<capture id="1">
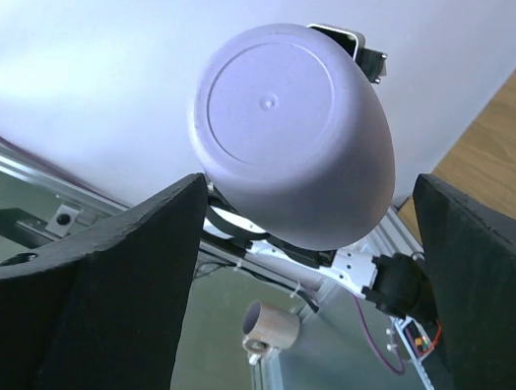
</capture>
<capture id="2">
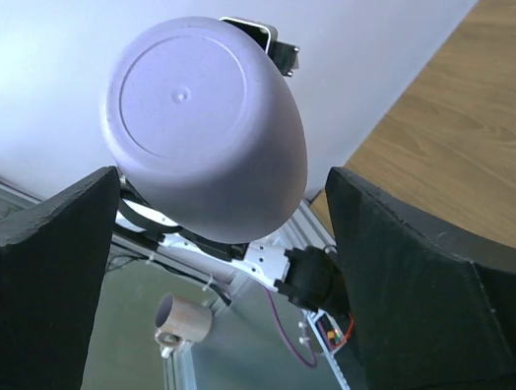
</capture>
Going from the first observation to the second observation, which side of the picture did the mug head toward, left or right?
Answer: left
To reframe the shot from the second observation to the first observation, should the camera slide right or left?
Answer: left
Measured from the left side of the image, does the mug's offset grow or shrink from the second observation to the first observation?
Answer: grow
